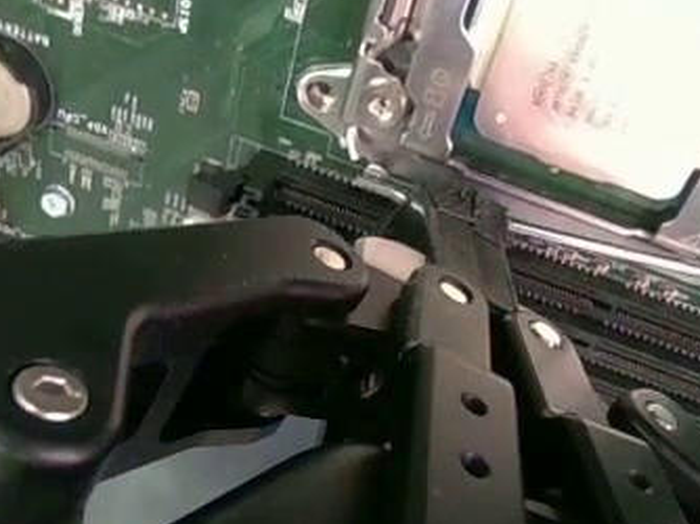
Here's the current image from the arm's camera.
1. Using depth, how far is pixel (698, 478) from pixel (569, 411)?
Approximately 0.8 inches
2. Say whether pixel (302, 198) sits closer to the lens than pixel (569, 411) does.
No
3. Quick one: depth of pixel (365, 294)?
Approximately 4.6 inches
